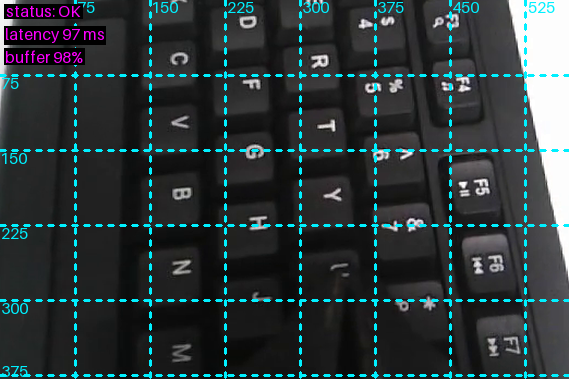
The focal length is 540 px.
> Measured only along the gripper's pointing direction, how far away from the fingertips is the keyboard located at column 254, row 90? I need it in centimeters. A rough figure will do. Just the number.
4
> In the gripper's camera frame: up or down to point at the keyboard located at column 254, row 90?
up
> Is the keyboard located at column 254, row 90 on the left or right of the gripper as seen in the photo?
left
